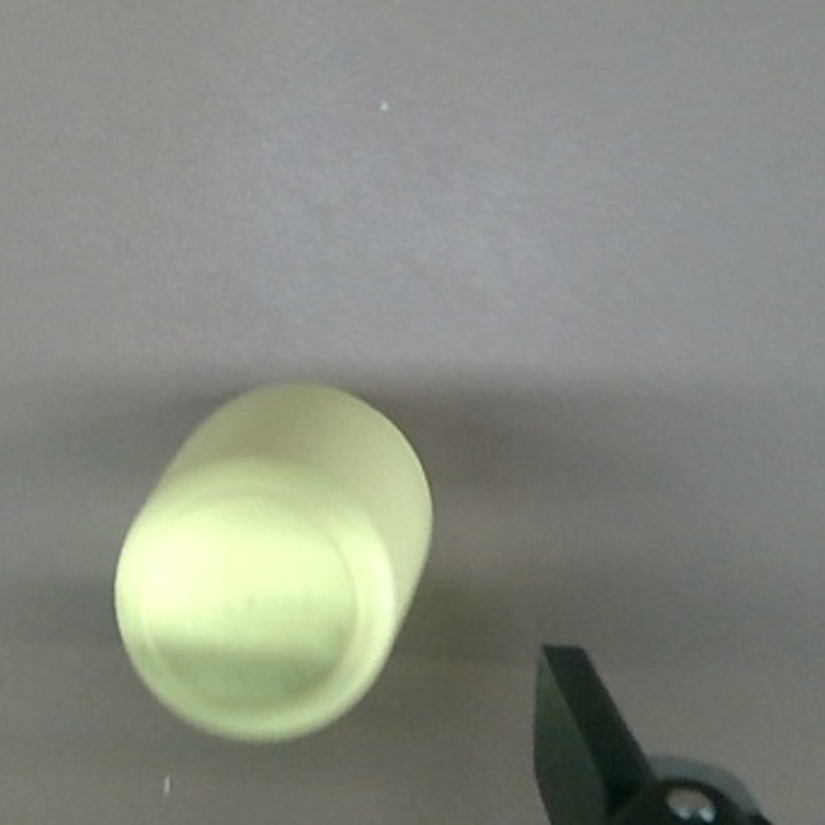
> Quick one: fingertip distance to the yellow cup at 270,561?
22mm
